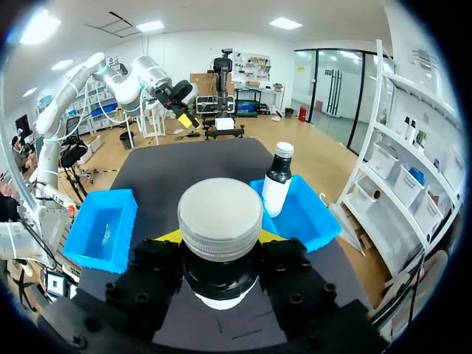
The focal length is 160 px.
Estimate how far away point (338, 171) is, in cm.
193.8
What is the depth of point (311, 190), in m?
0.389
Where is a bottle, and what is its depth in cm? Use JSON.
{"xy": [277, 181], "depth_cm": 33.3}
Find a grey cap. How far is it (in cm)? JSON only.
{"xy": [284, 149], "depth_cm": 30.3}
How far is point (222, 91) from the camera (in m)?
2.308
